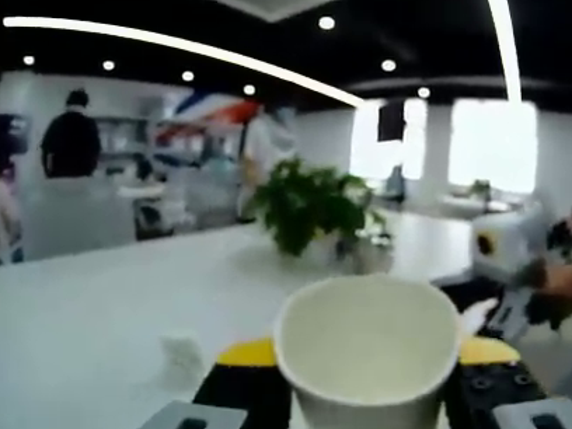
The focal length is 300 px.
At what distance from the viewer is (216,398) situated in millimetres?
73

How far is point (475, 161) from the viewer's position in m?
4.475

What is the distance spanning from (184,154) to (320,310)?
5.690 m

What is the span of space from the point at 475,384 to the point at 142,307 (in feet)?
2.162

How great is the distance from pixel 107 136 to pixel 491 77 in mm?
6319

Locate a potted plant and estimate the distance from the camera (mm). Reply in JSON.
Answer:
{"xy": [309, 210], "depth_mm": 766}

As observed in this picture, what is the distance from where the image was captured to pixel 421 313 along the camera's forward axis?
0.098 m

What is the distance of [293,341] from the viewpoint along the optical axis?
0.313 ft

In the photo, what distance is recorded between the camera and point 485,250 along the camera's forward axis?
27.4 centimetres

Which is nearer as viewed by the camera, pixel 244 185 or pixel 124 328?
pixel 124 328

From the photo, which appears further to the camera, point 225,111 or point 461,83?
point 225,111

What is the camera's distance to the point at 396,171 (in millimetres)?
2186

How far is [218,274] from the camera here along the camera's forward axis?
2.643 ft

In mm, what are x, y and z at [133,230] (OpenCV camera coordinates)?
(-1503, 153, 2640)

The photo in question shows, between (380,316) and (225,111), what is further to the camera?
(225,111)

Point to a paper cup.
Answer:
(369, 379)

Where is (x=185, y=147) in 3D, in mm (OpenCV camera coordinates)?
(-1941, -1216, 5345)

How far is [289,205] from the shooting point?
751 millimetres

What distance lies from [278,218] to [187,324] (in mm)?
395
